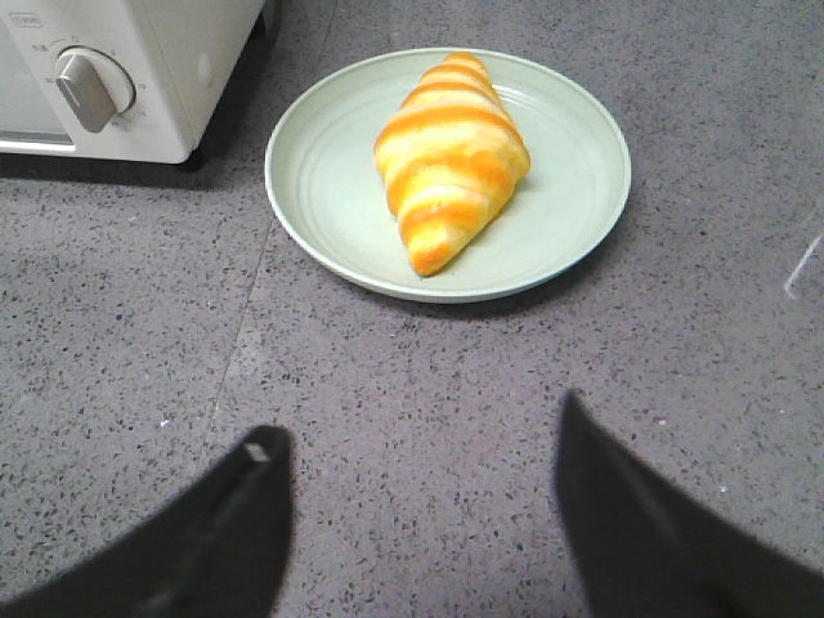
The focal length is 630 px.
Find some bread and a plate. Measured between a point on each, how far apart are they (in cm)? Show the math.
Bread: at (451, 151), depth ≈ 32.1 cm
Plate: at (325, 186), depth ≈ 36.5 cm
Gap in the image plane ≈ 7.0 cm
Depth gap = 36.5 - 32.1 = 4.4 cm
Total distance = √(gap in the image plane² + depth gap²) = √(7.0² + 4.4²) = 8.3 cm
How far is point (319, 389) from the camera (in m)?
0.29
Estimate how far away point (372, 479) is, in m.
0.27
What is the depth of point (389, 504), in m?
0.26
